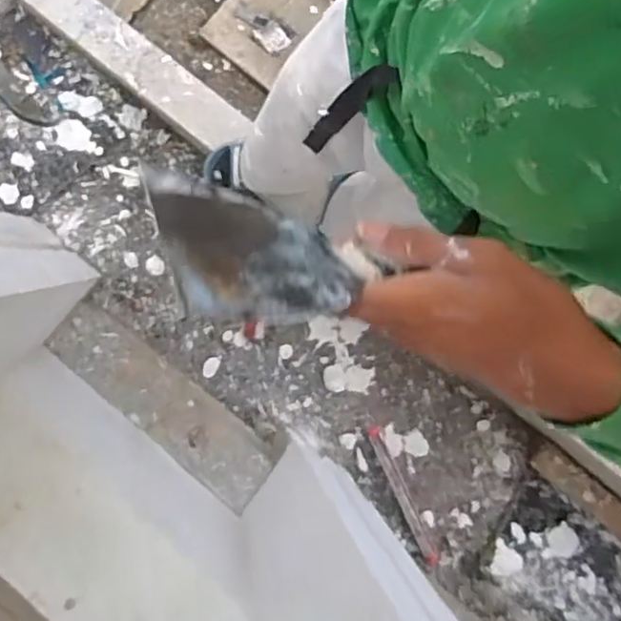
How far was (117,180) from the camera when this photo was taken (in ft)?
4.797

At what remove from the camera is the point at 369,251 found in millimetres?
327

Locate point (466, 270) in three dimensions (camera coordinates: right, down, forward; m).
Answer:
(0.070, -0.024, 0.316)

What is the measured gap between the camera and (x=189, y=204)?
0.315 meters

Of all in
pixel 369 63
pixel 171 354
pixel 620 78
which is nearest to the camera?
pixel 620 78

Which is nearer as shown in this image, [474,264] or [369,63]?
[474,264]

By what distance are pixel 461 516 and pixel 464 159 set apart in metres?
1.547

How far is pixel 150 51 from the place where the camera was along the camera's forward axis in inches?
52.75

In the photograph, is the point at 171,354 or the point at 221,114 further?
the point at 171,354

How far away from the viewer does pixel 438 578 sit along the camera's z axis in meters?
1.790

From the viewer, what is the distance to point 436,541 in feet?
5.892

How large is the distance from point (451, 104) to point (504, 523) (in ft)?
5.261

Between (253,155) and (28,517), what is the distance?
0.661 m

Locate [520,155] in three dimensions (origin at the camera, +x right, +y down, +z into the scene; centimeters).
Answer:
(11.1, -8.9, 35.9)

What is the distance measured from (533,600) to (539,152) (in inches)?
67.07

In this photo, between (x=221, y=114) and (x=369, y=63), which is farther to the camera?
(x=221, y=114)

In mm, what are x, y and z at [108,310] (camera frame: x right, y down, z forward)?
(-490, -8, 1484)

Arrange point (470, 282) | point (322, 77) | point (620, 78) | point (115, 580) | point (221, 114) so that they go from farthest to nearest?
point (221, 114) > point (115, 580) > point (322, 77) > point (470, 282) > point (620, 78)

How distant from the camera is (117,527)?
1115 millimetres

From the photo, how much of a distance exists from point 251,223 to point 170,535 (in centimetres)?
102.7

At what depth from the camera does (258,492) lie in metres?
1.501

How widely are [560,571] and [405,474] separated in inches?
15.80

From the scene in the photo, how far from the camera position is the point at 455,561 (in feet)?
5.930
